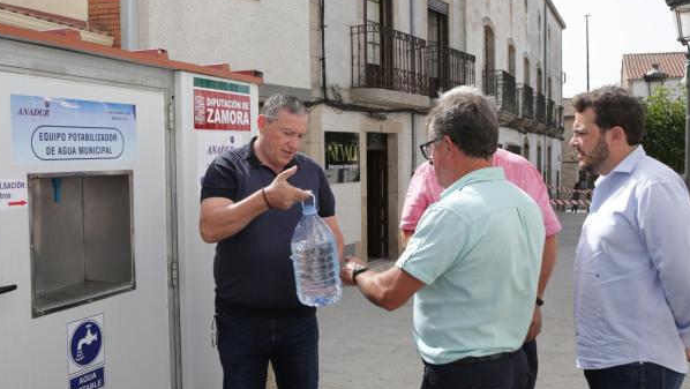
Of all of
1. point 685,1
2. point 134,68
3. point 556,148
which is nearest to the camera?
point 134,68

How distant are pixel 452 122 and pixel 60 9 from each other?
5.67 meters

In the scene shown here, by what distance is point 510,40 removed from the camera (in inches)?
818

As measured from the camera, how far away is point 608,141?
2761 millimetres

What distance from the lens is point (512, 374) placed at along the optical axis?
227 cm

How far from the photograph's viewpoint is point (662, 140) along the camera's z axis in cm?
1486

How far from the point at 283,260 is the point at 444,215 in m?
1.11

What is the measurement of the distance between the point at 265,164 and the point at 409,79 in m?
9.48

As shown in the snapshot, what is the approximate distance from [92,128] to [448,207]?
1757mm

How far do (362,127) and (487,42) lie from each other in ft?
27.8

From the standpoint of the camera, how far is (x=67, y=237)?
11.0ft

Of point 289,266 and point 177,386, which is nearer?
point 289,266

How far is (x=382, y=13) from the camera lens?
12260mm

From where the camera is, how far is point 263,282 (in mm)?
3006

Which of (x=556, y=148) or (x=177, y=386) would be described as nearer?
(x=177, y=386)

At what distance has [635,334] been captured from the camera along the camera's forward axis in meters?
2.56

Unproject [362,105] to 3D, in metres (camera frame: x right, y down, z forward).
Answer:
(0.30, -1.49, 11.28)

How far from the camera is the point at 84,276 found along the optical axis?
341 centimetres

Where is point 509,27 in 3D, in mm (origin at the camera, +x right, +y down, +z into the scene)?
(4983, -5070, 20457)

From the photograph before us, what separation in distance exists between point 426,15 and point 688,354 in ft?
38.7

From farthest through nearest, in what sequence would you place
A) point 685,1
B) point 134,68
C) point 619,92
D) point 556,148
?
point 556,148 > point 685,1 > point 134,68 > point 619,92

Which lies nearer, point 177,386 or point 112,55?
point 112,55

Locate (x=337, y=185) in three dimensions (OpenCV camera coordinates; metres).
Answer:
(-0.12, -0.14, 10.55)
